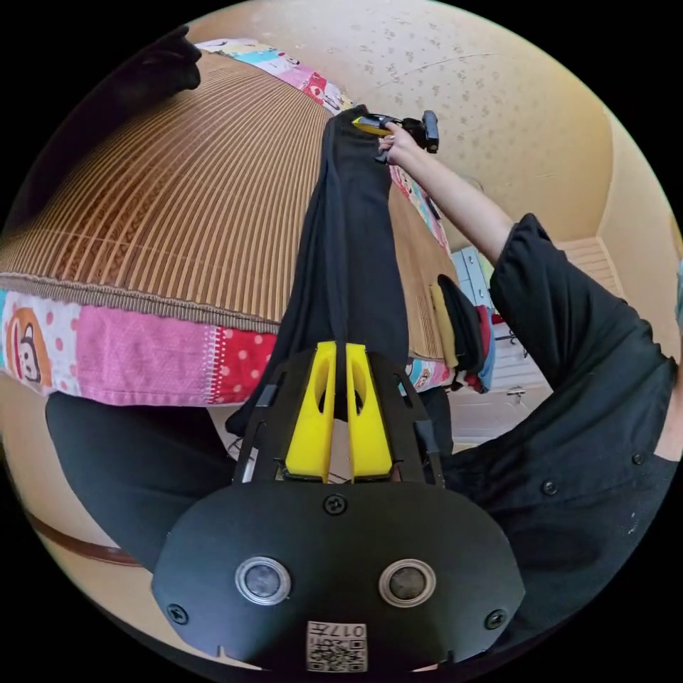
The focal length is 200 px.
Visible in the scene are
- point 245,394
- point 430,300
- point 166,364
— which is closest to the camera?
point 166,364

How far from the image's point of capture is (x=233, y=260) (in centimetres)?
18.2

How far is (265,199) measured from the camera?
0.218 metres

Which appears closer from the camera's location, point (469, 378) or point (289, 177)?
point (289, 177)

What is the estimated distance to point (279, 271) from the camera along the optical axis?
0.226 m

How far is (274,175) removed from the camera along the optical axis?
0.235 metres

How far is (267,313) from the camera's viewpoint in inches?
8.13

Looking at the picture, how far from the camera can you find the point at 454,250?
226.4 cm

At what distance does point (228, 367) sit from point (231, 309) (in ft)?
0.187

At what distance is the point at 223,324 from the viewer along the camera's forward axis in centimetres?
17.1

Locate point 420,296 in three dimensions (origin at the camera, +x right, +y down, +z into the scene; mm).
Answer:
(264, -182, 654)

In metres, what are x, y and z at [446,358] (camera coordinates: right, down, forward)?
(0.397, 0.040, 0.725)

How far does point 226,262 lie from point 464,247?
9.534 feet

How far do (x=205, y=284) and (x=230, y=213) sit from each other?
0.099 m

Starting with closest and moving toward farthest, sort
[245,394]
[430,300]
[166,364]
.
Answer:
[166,364] < [245,394] < [430,300]

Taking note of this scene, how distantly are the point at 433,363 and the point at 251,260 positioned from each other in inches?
23.62

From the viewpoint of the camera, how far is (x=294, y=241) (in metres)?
0.250

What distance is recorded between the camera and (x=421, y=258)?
2.528 ft

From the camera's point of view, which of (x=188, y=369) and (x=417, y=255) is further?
(x=417, y=255)

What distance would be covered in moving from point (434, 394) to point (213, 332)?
0.682m

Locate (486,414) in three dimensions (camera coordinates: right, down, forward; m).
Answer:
(1.730, 0.799, 2.002)

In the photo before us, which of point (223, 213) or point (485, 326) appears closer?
point (223, 213)

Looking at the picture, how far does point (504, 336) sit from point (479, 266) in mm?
949
